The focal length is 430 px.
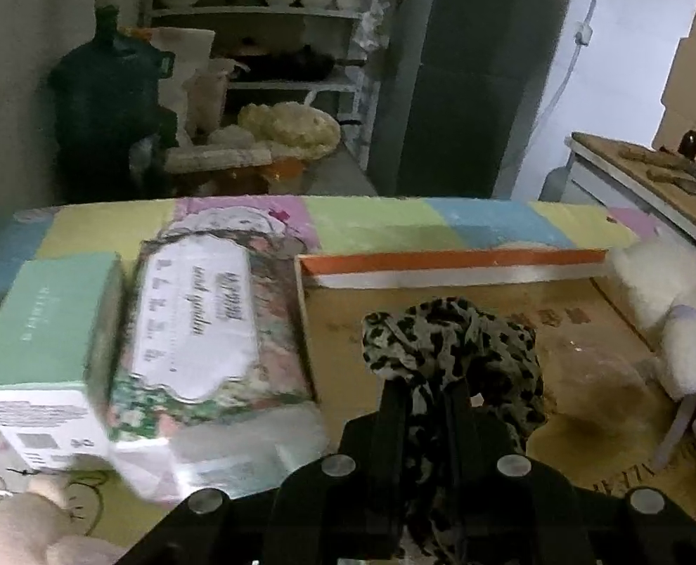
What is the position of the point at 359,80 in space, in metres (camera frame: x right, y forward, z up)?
(0.025, 1.841, 0.926)

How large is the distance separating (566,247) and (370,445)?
15.03 inches

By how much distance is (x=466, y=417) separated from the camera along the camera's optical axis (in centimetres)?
9.3

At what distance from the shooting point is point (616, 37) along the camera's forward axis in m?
1.374

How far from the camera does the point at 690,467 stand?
18.1cm

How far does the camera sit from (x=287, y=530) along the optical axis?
0.205 feet

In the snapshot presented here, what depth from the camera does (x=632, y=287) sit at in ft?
0.433

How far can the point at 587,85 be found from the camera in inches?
63.10

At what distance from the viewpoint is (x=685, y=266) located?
12.7cm

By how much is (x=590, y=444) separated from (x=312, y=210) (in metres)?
0.298

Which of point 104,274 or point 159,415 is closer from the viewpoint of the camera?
point 159,415

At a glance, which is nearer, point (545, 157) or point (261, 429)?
point (261, 429)

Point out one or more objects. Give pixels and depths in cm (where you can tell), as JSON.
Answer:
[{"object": "mint box", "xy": [50, 334]}, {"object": "pastel cartoon cloth", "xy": [377, 215], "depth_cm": 40.2}, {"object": "leopard-print scrunchie", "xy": [454, 348], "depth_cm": 11.4}]

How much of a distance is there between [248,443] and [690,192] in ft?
3.878

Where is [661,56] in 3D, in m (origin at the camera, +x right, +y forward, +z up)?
(1.175, 1.173, 0.892)

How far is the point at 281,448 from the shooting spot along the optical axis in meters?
0.125

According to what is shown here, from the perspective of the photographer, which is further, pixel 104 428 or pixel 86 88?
pixel 86 88

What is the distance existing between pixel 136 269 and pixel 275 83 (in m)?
1.732
